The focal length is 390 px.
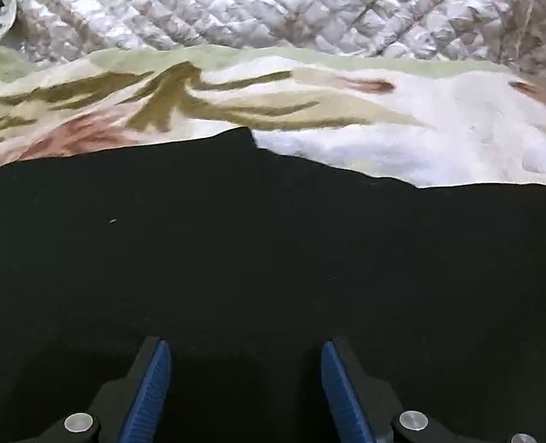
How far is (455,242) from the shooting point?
158 mm

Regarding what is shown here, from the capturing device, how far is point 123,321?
14.2cm

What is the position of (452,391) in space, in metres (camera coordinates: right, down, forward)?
(0.061, 0.055, 0.111)

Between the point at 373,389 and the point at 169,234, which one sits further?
the point at 169,234

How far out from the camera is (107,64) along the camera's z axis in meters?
0.427

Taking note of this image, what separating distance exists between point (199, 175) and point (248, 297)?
8.9 cm

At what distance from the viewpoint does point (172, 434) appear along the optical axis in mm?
109

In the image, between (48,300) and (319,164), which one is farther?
(319,164)

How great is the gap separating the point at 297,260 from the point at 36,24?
608 millimetres

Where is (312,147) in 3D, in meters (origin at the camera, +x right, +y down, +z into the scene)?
(0.027, -0.049, 0.255)

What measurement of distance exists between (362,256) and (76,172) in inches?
7.27

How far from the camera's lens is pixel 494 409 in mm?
102

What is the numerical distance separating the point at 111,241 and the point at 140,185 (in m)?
0.044

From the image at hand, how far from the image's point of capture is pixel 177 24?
1.527 feet

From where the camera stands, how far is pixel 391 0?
1.318 ft

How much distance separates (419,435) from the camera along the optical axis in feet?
0.227

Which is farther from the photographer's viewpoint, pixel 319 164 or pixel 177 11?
pixel 177 11

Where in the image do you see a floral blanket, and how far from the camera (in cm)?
[373,123], 26.6 cm
